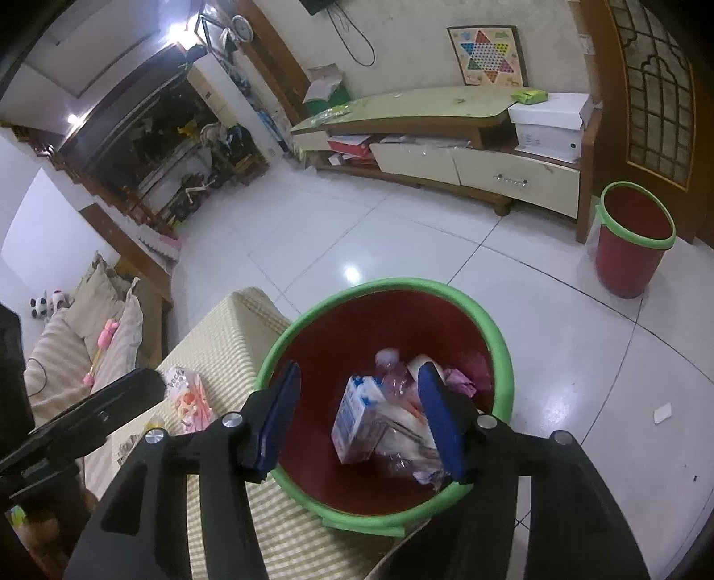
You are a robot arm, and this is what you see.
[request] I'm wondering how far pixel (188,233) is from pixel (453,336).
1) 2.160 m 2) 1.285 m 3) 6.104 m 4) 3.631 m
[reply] 4
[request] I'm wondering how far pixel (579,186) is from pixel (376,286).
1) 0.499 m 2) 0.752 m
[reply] 2
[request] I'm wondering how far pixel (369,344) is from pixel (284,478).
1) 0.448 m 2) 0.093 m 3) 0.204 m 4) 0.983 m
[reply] 3
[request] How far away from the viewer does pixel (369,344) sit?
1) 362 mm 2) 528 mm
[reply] 1
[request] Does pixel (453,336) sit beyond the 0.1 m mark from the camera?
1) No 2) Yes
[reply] 2
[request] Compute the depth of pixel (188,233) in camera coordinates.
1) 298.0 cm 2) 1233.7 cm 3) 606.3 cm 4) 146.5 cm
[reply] 1
